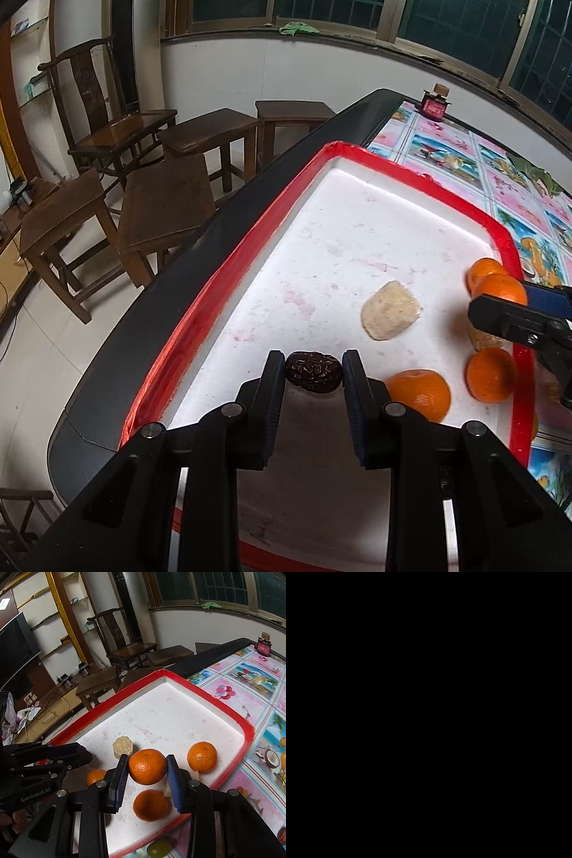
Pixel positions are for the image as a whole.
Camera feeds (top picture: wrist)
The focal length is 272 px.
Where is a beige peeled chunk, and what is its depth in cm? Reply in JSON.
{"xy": [388, 310], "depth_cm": 14.2}
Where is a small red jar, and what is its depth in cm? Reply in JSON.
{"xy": [436, 103], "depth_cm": 44.8}
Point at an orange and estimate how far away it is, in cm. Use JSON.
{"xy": [499, 287], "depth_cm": 11.9}
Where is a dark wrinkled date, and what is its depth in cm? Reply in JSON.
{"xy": [314, 370], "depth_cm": 11.5}
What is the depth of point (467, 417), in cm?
13.7
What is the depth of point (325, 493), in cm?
10.6
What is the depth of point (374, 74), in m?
0.989
